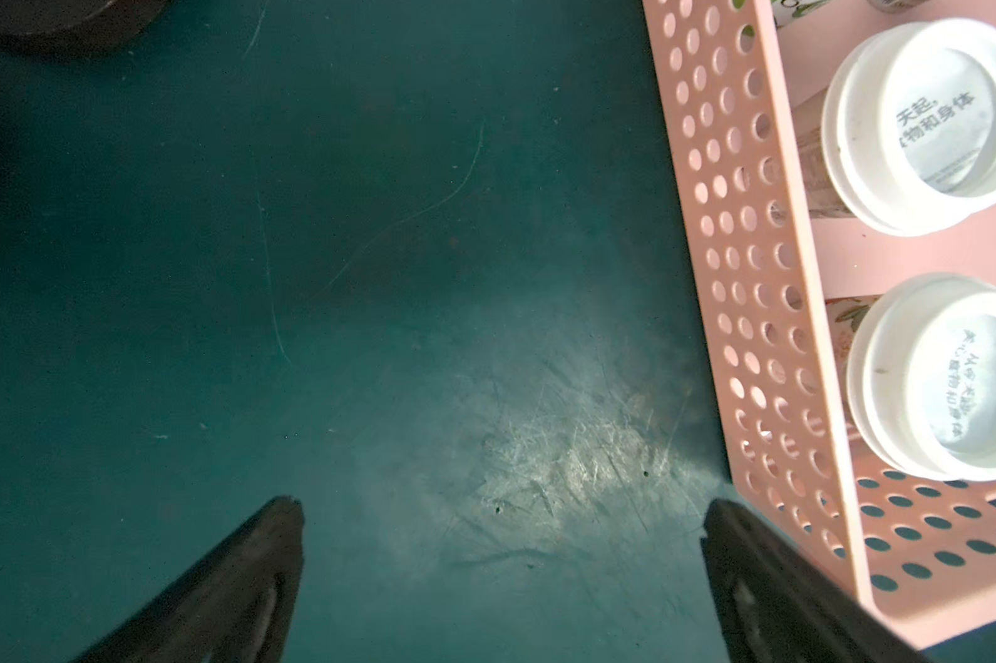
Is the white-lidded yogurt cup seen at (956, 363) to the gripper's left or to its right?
right
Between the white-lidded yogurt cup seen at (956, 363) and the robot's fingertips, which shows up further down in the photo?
the robot's fingertips
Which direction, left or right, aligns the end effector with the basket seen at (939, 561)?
right
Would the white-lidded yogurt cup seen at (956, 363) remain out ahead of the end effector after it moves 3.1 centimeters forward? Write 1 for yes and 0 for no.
1
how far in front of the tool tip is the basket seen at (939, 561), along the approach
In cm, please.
3.6 centimeters
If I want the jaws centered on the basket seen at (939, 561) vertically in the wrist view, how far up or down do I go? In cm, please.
down 7.1 centimeters
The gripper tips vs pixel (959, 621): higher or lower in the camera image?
higher
